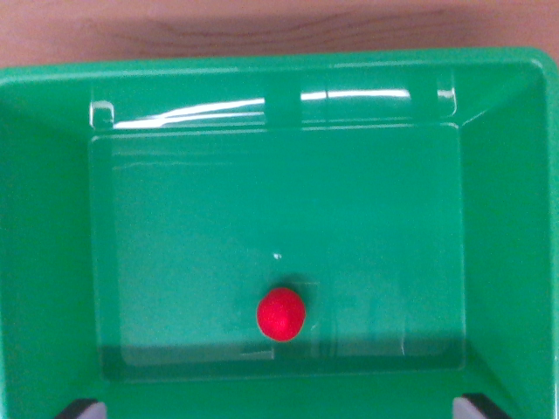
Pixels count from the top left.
point (473, 168) observed depth = 0.309 meters.
the brown wooden table at (262, 30) camera range = 0.330 meters.
distance from camera to point (337, 249) = 0.328 meters.
point (325, 287) camera depth = 0.329 meters.
depth of point (376, 235) = 0.327 meters.
point (248, 400) z-depth = 0.320 meters.
point (327, 45) distance to camera = 0.329 meters.
depth at point (199, 43) = 0.330 meters.
